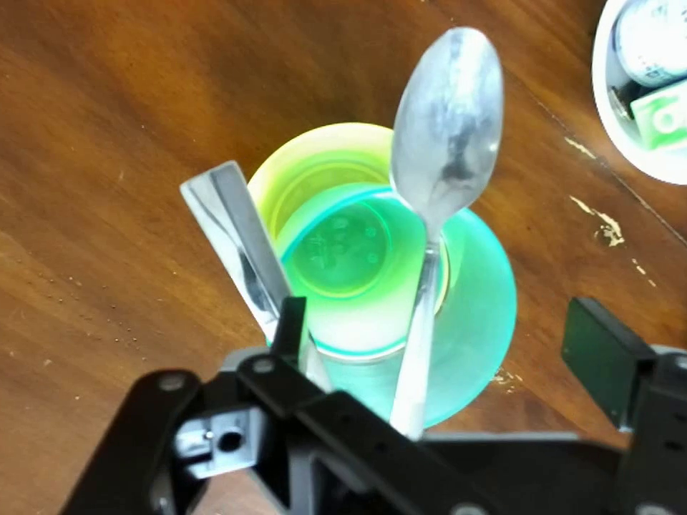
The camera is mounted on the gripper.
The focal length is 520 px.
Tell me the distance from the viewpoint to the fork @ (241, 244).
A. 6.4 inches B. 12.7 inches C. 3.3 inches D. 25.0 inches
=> A.
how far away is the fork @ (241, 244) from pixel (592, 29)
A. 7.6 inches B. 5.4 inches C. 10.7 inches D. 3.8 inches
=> C.
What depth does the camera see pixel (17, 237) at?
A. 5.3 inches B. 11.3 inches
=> B.
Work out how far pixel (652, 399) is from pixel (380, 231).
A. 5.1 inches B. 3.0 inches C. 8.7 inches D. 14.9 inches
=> C.
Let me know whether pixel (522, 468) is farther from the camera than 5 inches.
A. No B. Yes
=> A.
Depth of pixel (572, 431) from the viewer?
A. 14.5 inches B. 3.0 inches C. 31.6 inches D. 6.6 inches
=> A.
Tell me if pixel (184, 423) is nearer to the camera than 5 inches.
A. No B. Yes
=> B.
